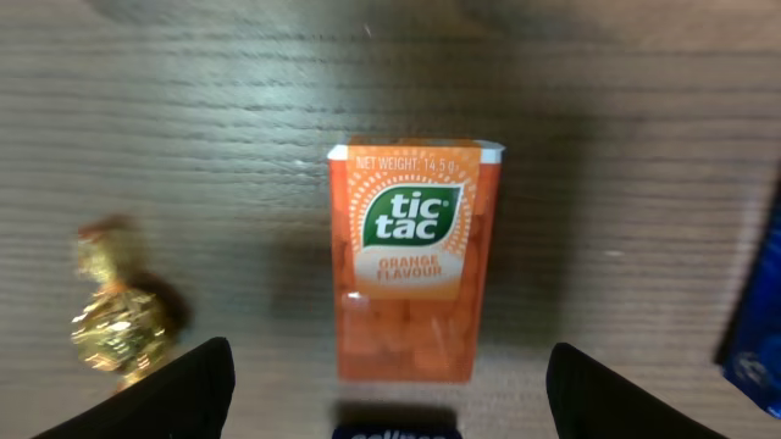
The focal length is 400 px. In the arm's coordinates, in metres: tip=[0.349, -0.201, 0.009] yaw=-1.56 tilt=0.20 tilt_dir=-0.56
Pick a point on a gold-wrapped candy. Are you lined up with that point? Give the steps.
Gold-wrapped candy: at (116, 320)
Going straight down, the gripper lands at: (381, 351)
Gap right in the picture ~ -0.067 m
Gap up in the picture ~ 0.010 m
Picture right, in the arm's axes = (cos(yaw), sin(yaw)) = (cos(-1.56), sin(-1.56)) = (0.011, -1.000)
Picture up, in the arm's axes = (-sin(yaw), cos(yaw)) = (1.000, 0.011)
Move = gap right * picture right + gap up * picture up = -0.067 * (0.011, -1.000) + 0.010 * (1.000, 0.011) = (0.009, 0.067) m
Goal = tip + move = (0.349, -0.201) + (0.009, 0.067) = (0.358, -0.134) m
Distance to move = sqrt(0.009**2 + 0.067**2) = 0.068 m
Lined up (within 0.02 m)? 0.068 >= 0.02, so no
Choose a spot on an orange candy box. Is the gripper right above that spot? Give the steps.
Orange candy box: at (415, 264)
Going straight down, the gripper lands at: (381, 351)
Gap right in the picture ~ 0.008 m
Gap up in the picture ~ 0.026 m
Picture right, in the arm's axes = (cos(yaw), sin(yaw)) = (cos(-1.56), sin(-1.56)) = (0.011, -1.000)
Picture up, in the arm's axes = (-sin(yaw), cos(yaw)) = (1.000, 0.011)
Move = gap right * picture right + gap up * picture up = 0.008 * (0.011, -1.000) + 0.026 * (1.000, 0.011) = (0.026, -0.008) m
Goal = tip + move = (0.349, -0.201) + (0.026, -0.008) = (0.375, -0.209) m
Distance to move = sqrt(0.026**2 + (-0.008)**2) = 0.027 m
Lined up (within 0.02 m)? 0.027 >= 0.02, so no
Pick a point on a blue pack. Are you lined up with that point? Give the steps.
Blue pack: at (755, 329)
Going straight down, the gripper lands at: (381, 351)
Gap right in the picture ~ 0.107 m
Gap up in the picture ~ 0.000 m
Picture right, in the arm's axes = (cos(yaw), sin(yaw)) = (cos(-1.56), sin(-1.56)) = (0.011, -1.000)
Picture up, in the arm's axes = (-sin(yaw), cos(yaw)) = (1.000, 0.011)
Move = gap right * picture right + gap up * picture up = 0.107 * (0.011, -1.000) + 0.000 * (1.000, 0.011) = (0.001, -0.107) m
Goal = tip + move = (0.349, -0.201) + (0.001, -0.107) = (0.350, -0.308) m
Distance to move = sqrt(0.001**2 + (-0.107)**2) = 0.107 m
Lined up (within 0.02 m)? 0.107 >= 0.02, so no
